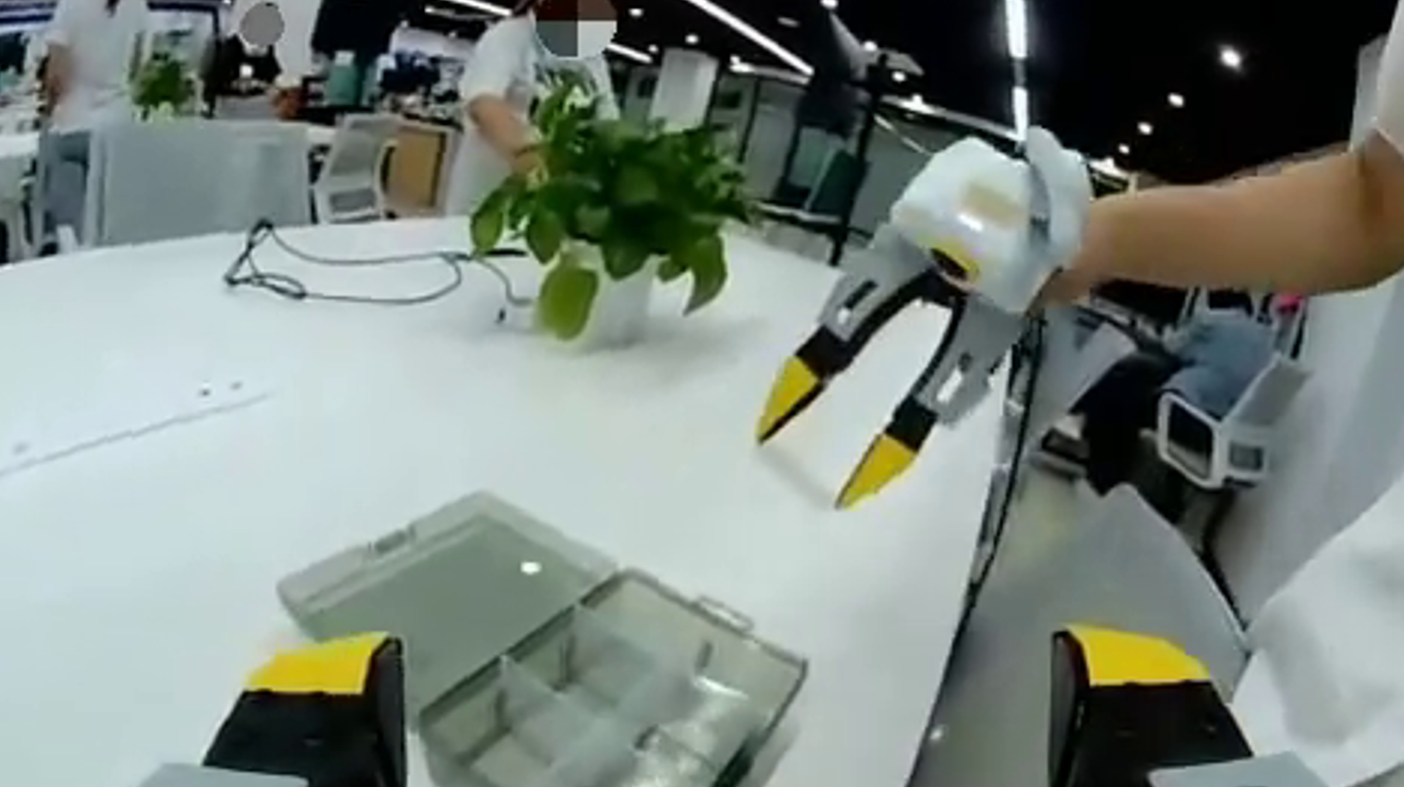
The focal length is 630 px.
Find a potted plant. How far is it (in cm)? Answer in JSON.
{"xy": [624, 204], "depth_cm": 68.5}
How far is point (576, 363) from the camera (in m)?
0.70
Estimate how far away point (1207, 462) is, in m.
1.81
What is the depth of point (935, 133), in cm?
505.8
